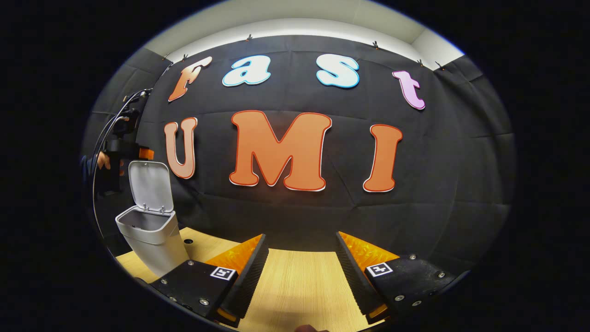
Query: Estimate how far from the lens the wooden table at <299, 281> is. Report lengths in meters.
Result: 0.404 m or so.
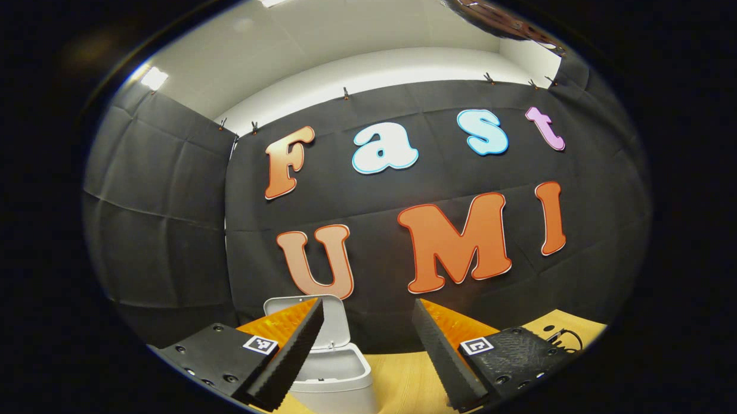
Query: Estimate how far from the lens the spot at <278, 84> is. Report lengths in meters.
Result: 1.215 m or so.
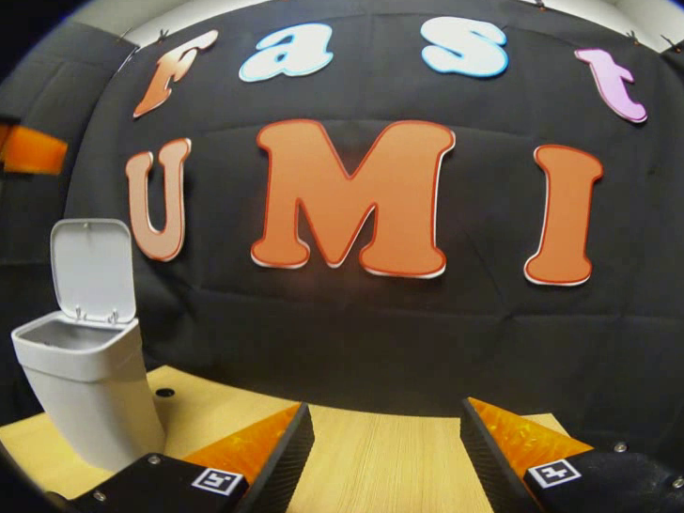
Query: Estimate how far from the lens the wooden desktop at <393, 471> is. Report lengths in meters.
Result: 0.402 m or so.
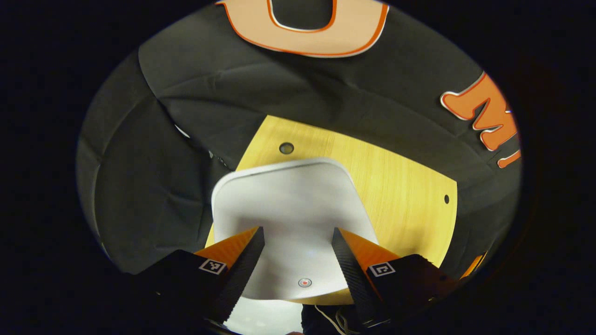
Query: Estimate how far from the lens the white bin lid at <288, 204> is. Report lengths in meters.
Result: 0.191 m or so.
